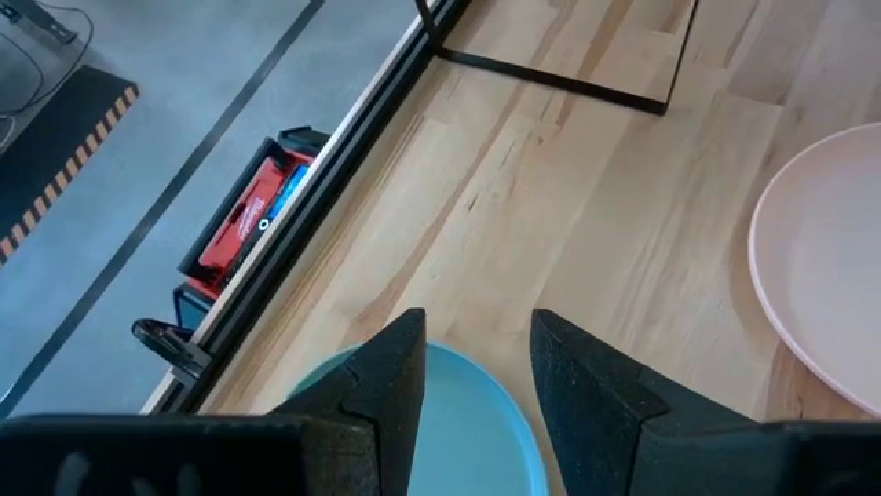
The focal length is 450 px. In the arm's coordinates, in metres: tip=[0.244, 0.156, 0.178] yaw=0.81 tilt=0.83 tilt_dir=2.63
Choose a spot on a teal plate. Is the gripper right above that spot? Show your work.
Teal plate: at (478, 456)
Going straight down, the gripper lands at: (542, 412)
Gap right in the image ≈ -0.041 m
Gap up in the image ≈ -0.025 m
Image right, in the arm's axes = (cos(yaw), sin(yaw)) = (cos(0.81), sin(0.81)) = (0.689, 0.724)
Image up, in the arm's axes = (-sin(yaw), cos(yaw)) = (-0.724, 0.689)
Move = gap right × image right + gap up × image up = -0.041 × (0.689, 0.724) + (-0.025) × (-0.724, 0.689) = (-0.010, -0.047) m
Target = tip + move = (0.244, 0.156) + (-0.010, -0.047) = (0.234, 0.109) m
Length of the move = √((-0.010)² + (-0.047)²) = 0.048 m
Lined up (within 0.02 m)? 0.048 ≥ 0.02, so no
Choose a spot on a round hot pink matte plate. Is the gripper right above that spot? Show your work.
Round hot pink matte plate: at (815, 229)
Going straight down, the gripper lands at: (542, 412)
Gap right in the image ≈ 0.176 m
Gap up in the image ≈ 0.100 m
Image right, in the arm's axes = (cos(yaw), sin(yaw)) = (cos(0.81), sin(0.81)) = (0.689, 0.724)
Image up, in the arm's axes = (-sin(yaw), cos(yaw)) = (-0.724, 0.689)
Move = gap right × image right + gap up × image up = 0.176 × (0.689, 0.724) + 0.100 × (-0.724, 0.689) = (0.049, 0.196) m
Target = tip + move = (0.244, 0.156) + (0.049, 0.196) = (0.293, 0.352) m
Length of the move = √(0.049² + 0.196²) = 0.202 m
Lined up (within 0.02 m)? 0.202 ≥ 0.02, so no
